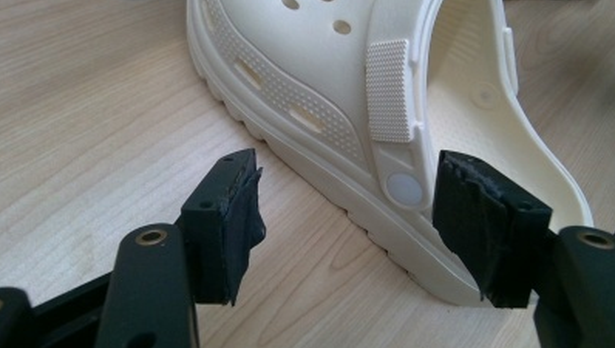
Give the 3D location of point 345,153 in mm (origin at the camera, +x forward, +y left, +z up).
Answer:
(152, -17, 9)

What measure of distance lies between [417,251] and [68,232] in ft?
0.53

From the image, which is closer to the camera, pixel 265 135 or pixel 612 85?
pixel 265 135

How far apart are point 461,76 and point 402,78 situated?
0.08 meters

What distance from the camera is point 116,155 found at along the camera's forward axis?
0.17m

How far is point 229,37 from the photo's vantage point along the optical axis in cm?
15.8

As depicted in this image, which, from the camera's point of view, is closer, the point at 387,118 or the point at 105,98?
the point at 387,118

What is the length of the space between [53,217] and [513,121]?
22.5 cm

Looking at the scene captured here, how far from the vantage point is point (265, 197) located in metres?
0.18

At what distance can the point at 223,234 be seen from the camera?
7.3 cm

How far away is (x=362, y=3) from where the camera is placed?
13.8 centimetres

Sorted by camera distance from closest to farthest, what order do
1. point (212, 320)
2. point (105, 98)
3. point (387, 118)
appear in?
1. point (387, 118)
2. point (212, 320)
3. point (105, 98)

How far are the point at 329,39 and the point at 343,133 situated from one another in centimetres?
4.0

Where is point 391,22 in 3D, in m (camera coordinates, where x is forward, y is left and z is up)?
(0.121, -0.031, 0.055)

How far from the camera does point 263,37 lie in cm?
14.8

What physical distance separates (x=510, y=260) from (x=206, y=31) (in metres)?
0.17

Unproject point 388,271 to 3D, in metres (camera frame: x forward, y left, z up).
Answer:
(0.182, -0.044, -0.053)

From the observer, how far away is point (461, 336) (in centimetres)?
18.0

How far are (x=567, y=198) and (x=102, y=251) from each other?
0.22 meters

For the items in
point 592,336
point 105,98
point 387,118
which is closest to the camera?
point 592,336

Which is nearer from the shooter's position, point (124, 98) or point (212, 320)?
point (212, 320)

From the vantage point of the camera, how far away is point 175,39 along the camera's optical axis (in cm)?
19.7

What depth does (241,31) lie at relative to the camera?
0.501 ft
